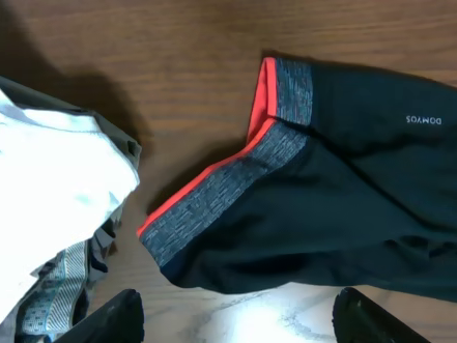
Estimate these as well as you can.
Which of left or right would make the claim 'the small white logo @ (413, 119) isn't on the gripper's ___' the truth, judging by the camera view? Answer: Left
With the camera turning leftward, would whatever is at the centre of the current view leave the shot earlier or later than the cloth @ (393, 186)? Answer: Later
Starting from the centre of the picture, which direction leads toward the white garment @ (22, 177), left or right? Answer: Left
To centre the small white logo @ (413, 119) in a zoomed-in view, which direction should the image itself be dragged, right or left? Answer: Left
